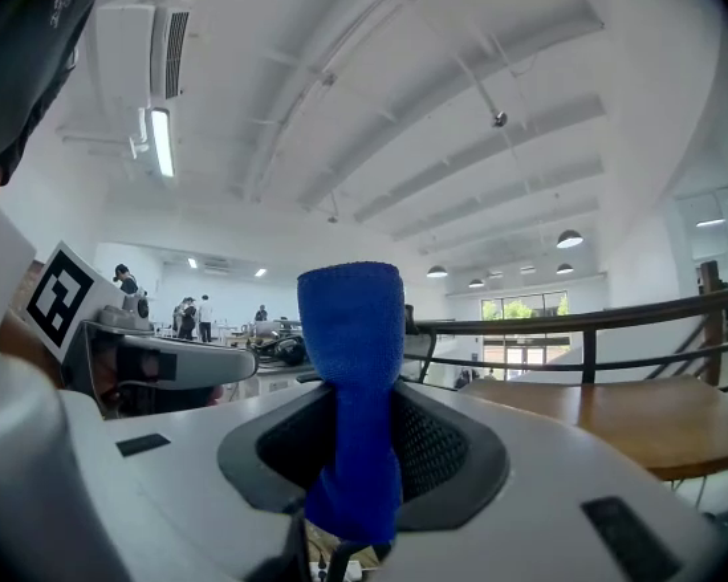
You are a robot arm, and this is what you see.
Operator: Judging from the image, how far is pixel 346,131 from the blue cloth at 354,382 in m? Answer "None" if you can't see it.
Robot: 3.24
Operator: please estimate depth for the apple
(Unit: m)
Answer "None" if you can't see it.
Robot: None
